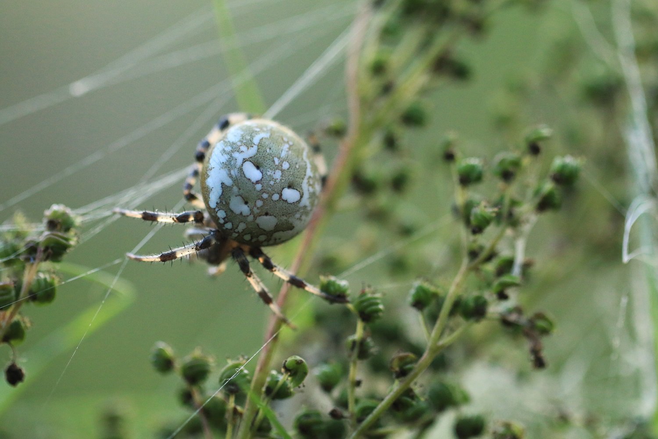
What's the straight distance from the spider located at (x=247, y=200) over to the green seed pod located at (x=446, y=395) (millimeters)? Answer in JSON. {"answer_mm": 29}
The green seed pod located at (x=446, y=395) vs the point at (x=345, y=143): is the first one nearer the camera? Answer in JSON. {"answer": true}
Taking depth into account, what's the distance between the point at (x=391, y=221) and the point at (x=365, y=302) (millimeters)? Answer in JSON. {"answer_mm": 35}
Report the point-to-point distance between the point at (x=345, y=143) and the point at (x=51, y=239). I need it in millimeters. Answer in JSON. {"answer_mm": 39}
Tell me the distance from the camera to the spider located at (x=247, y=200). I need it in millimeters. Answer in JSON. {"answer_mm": 98}
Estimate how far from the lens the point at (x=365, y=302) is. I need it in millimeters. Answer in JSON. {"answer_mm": 84}
